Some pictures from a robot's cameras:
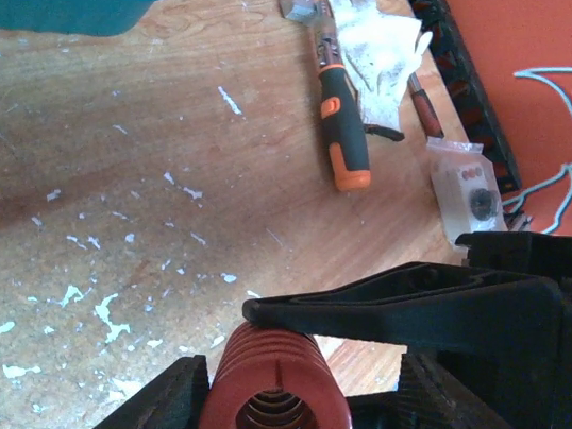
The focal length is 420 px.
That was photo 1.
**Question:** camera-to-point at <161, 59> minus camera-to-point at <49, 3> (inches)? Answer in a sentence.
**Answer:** The difference in camera distance, the point at <161, 59> minus the point at <49, 3>, is 3.3 inches.

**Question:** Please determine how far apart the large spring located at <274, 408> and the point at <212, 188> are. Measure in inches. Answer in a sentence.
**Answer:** The large spring located at <274, 408> and the point at <212, 188> are 9.2 inches apart.

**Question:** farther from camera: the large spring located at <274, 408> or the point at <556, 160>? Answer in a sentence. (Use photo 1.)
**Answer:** From the camera's viewpoint, the farther of the large spring located at <274, 408> and the point at <556, 160> is the point at <556, 160>.

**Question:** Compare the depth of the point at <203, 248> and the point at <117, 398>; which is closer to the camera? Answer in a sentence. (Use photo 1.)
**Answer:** Checking the point at <203, 248> against the point at <117, 398>, the one with less depth is the point at <117, 398>.

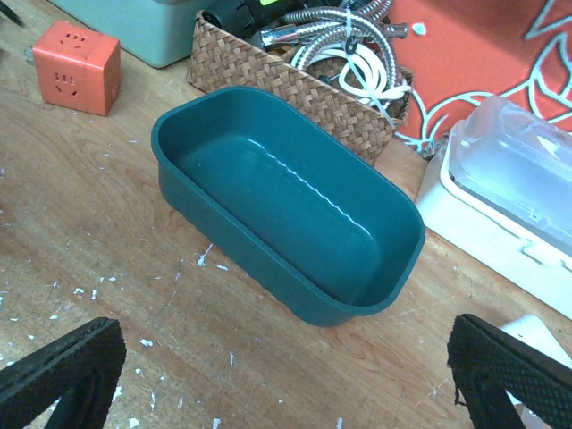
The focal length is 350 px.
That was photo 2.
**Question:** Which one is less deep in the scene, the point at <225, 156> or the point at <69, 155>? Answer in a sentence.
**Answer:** Of the point at <225, 156> and the point at <69, 155>, the one in front from the camera's view is the point at <69, 155>.

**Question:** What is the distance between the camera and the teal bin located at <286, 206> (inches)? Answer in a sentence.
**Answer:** From the lens, the teal bin located at <286, 206> is about 14.4 inches away.

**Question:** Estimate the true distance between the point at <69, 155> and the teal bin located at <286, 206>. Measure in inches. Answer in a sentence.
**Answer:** The distance from the point at <69, 155> to the teal bin located at <286, 206> is 8.3 inches.

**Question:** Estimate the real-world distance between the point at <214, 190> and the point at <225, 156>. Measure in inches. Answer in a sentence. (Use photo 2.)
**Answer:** The Euclidean distance from the point at <214, 190> to the point at <225, 156> measures 2.1 inches.

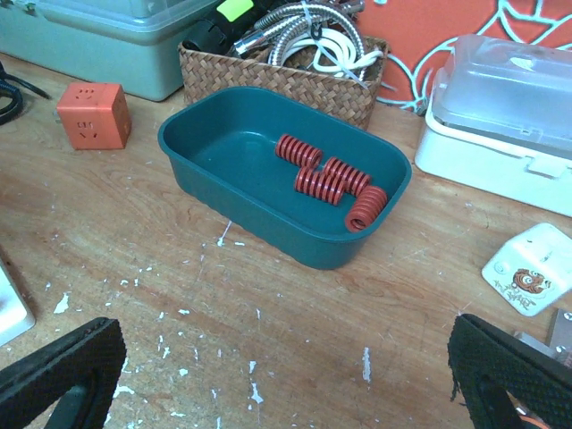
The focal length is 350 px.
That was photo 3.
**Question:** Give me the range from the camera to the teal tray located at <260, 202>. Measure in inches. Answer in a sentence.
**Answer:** Measured from the camera, the teal tray located at <260, 202> is 11.7 inches away.

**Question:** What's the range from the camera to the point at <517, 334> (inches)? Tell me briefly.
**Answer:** The point at <517, 334> is at a depth of 11.8 inches.

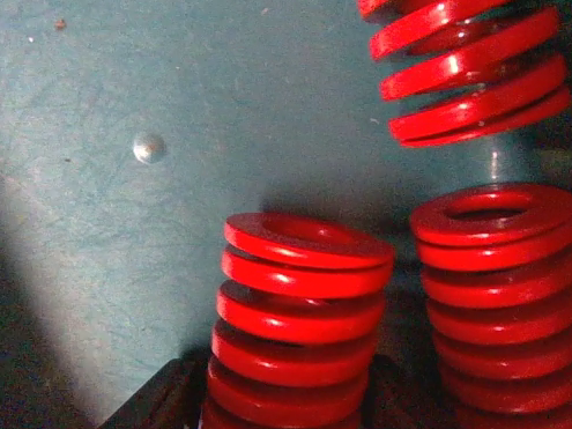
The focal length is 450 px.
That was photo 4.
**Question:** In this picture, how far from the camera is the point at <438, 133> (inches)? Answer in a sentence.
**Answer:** The z-distance from the camera to the point at <438, 133> is 2.9 inches.

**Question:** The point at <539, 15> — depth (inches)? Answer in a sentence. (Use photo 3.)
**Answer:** Seen from the camera, the point at <539, 15> lies at a depth of 17.5 inches.

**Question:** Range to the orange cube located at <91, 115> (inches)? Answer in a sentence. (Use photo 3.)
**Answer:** The distance from the camera to the orange cube located at <91, 115> is 15.2 inches.

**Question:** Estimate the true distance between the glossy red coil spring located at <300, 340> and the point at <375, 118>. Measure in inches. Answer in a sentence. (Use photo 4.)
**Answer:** Measured point to point, the glossy red coil spring located at <300, 340> and the point at <375, 118> are 1.8 inches apart.

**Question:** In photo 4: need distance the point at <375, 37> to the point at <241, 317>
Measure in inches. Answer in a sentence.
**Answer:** The straight-line distance between the point at <375, 37> and the point at <241, 317> is 2.0 inches.

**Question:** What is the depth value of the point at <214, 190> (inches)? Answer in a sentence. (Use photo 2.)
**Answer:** The range from the camera to the point at <214, 190> is 13.6 inches.

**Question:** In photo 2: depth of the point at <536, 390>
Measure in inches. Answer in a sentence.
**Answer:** Looking through the camera, the point at <536, 390> is about 2.5 inches away.

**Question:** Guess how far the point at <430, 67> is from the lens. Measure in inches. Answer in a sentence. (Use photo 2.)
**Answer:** The point at <430, 67> has a depth from the camera of 19.5 inches.

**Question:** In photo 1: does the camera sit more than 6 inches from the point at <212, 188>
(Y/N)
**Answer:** Y

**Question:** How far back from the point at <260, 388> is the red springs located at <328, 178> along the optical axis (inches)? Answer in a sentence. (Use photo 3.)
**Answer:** The red springs located at <328, 178> sit deeper in the scene than the point at <260, 388>, by 4.8 inches.

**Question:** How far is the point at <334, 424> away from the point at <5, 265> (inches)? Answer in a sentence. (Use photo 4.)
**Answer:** The point at <334, 424> and the point at <5, 265> are 2.7 inches apart.

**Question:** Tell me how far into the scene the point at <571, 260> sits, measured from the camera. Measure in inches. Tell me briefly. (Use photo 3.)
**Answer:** The point at <571, 260> is at a depth of 11.4 inches.

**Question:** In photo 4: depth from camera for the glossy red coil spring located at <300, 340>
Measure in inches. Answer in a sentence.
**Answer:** Seen from the camera, the glossy red coil spring located at <300, 340> lies at a depth of 2.8 inches.

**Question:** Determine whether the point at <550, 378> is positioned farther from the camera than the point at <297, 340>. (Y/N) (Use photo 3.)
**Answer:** N

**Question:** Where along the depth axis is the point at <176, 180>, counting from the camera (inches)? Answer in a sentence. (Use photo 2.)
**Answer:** The estimated depth of the point at <176, 180> from the camera is 10.6 inches.

